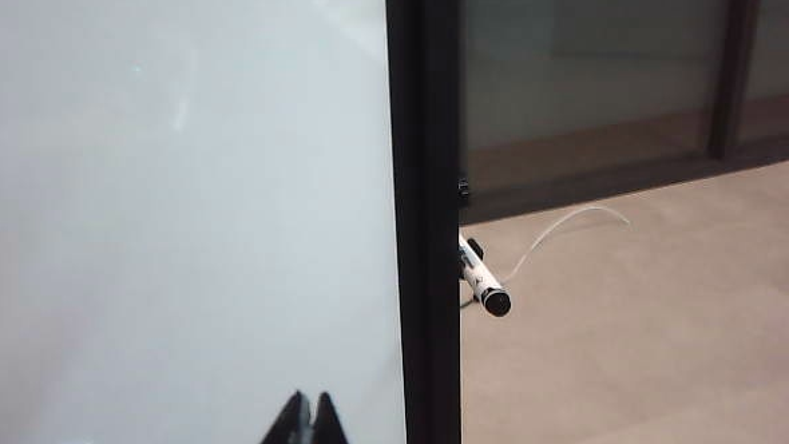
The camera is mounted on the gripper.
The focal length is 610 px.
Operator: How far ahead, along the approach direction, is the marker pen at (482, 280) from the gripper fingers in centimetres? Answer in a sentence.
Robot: Depth-wise, along the approach, the marker pen at (482, 280) lies in front of the fingers by 21.2 centimetres.
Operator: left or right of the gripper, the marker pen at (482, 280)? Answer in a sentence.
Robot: In this image, the marker pen at (482, 280) sits on the gripper's right.
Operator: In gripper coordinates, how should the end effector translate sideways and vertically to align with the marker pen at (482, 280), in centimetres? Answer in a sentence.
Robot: The sideways and vertical offset from the gripper's axis to the marker pen at (482, 280) is 7.2 centimetres right and 16.5 centimetres down.
